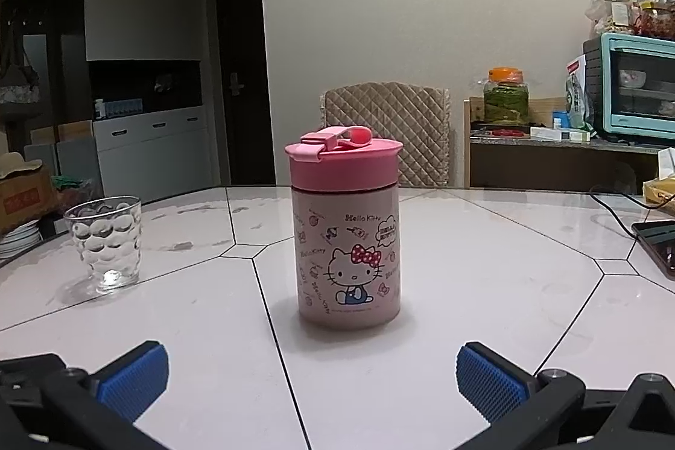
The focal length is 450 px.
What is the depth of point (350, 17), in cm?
142.2
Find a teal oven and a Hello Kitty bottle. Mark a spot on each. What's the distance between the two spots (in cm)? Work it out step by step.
Teal oven: pixel (649, 88), depth ≈ 94.6 cm
Hello Kitty bottle: pixel (344, 172), depth ≈ 30.1 cm
Offset in the image plane ≈ 99.7 cm
Depth offset = 94.6 − 30.1 = 64.5 cm
Distance = √(offset in the image plane² + depth offset²) = √(99.7² + 64.5²) = 118.7 cm
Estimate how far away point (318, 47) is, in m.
1.50
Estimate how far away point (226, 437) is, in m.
0.23
